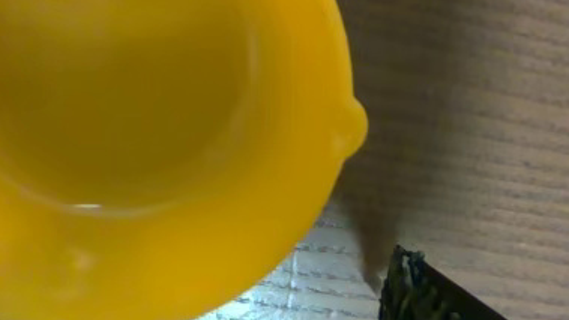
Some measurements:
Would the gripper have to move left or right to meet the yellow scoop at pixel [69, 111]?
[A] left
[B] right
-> [A] left
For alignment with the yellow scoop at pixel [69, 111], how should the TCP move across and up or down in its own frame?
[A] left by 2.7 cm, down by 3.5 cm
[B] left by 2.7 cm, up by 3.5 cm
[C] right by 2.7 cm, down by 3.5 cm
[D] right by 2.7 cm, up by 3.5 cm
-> [B] left by 2.7 cm, up by 3.5 cm
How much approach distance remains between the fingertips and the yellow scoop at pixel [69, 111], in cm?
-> 0.7 cm
